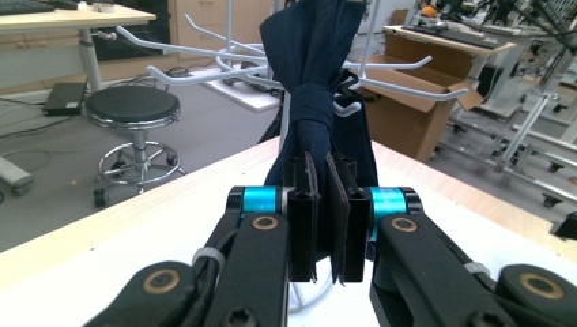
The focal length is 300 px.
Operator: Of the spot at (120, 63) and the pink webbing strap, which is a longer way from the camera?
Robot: Not in view
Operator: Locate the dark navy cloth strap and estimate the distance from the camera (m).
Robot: (310, 89), 0.127 m
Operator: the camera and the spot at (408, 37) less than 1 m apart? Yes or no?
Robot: No
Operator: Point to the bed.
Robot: Not in this picture
